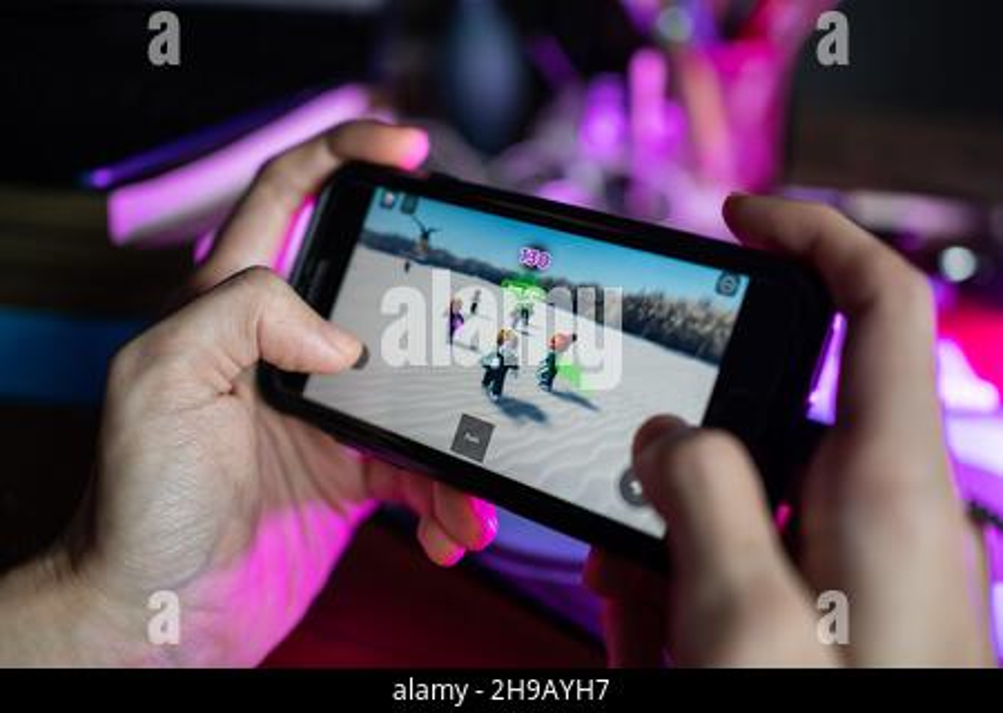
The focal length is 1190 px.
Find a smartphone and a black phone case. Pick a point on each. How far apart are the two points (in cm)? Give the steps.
Smartphone: at (547, 346), depth ~ 30.8 cm
Black phone case: at (589, 226), depth ~ 30.5 cm
Difference in the image plane ~ 3.3 cm
Depth difference = 30.8 - 30.5 = 0.3 cm
Distance = sqrt(difference in the image plane**2 + depth difference**2) = sqrt(3.3**2 + 0.3**2) = 3.3 cm
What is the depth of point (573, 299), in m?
0.30
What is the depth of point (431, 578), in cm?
36.4
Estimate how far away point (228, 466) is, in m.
0.33
